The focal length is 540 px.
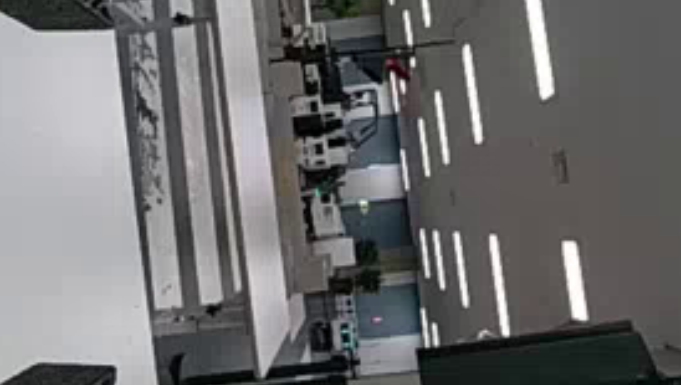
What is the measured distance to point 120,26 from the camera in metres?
1.791

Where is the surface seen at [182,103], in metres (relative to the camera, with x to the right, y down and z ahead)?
(-1.018, -0.576, 3.436)

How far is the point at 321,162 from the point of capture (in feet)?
32.667

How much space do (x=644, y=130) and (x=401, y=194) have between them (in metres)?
8.124

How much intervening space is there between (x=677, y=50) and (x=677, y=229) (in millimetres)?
923

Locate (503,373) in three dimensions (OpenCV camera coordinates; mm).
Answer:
(515, 577, 1729)

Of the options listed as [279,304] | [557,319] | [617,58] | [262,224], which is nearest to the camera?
[262,224]

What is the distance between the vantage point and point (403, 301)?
11410mm

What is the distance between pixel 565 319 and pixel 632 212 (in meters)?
1.660

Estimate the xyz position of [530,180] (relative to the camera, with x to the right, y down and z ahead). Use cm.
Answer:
(178.4, -11.6, 515.5)

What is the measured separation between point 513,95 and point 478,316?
151.86 inches

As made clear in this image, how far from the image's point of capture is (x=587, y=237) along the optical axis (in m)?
4.041

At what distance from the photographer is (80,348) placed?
19.69 inches

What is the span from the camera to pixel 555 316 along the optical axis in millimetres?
4912

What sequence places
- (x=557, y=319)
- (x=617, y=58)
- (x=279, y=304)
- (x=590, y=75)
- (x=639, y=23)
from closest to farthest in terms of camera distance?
(x=279, y=304), (x=639, y=23), (x=617, y=58), (x=590, y=75), (x=557, y=319)

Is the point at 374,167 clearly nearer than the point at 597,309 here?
No

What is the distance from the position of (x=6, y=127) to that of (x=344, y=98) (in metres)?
10.075

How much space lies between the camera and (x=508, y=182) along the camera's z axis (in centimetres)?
590.3

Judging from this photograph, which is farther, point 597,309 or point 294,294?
point 294,294

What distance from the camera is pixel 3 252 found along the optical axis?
1.328 feet

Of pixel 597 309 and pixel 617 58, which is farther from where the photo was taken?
pixel 597 309

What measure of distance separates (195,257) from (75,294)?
2.891 meters

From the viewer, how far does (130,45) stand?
2.699 m
